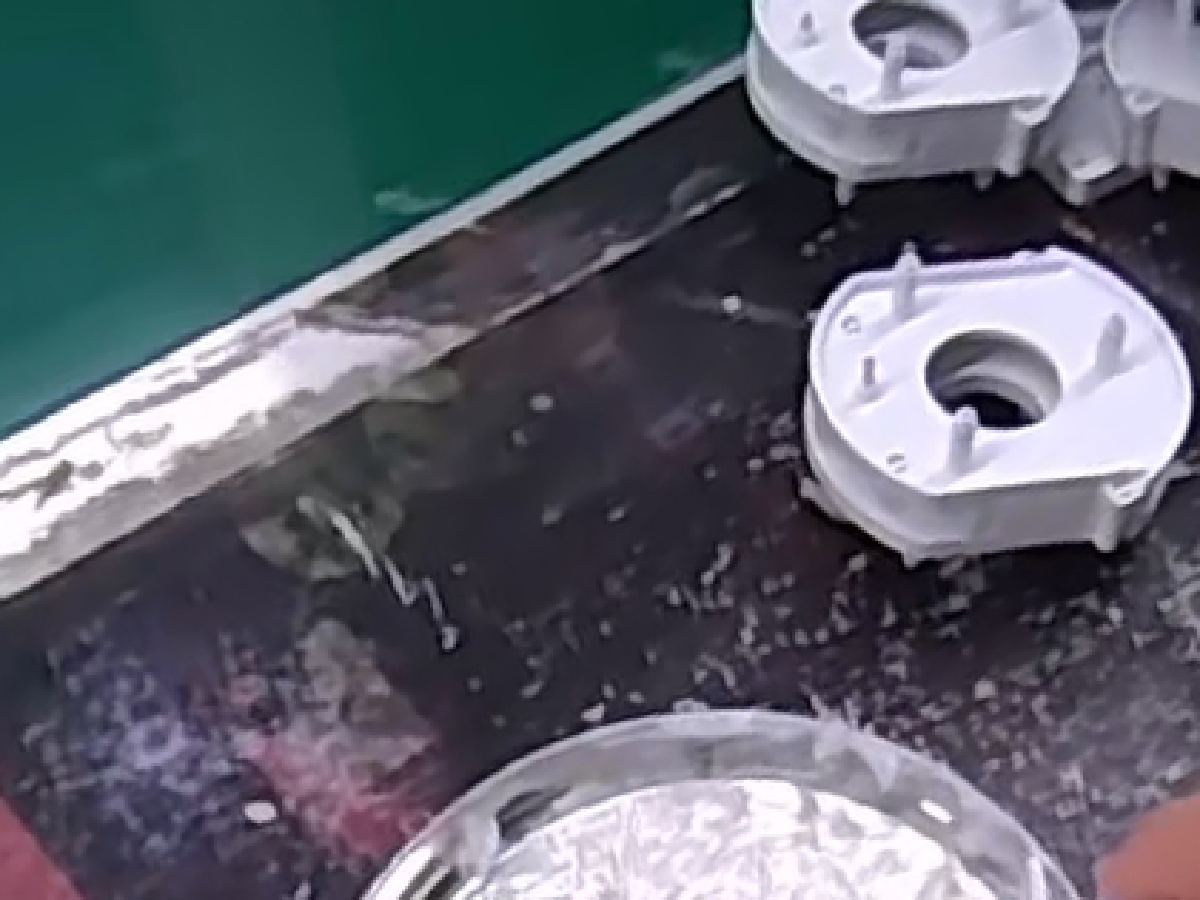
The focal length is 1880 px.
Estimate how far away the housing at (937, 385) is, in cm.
36.5
